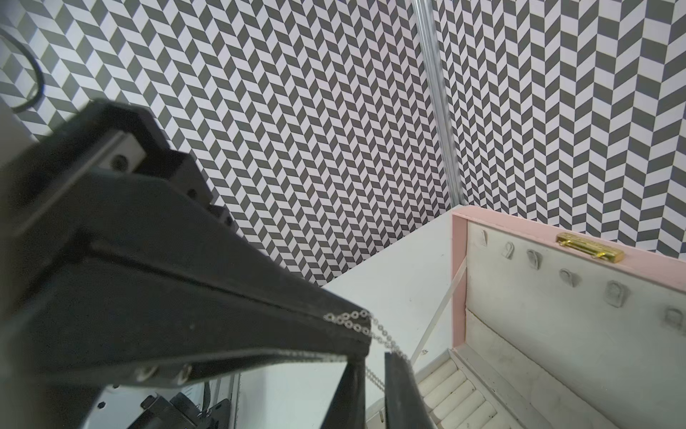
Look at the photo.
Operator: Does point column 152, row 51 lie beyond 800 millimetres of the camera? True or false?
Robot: False
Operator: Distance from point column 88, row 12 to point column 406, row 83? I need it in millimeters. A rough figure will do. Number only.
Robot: 593
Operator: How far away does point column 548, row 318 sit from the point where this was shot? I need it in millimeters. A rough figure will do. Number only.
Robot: 186
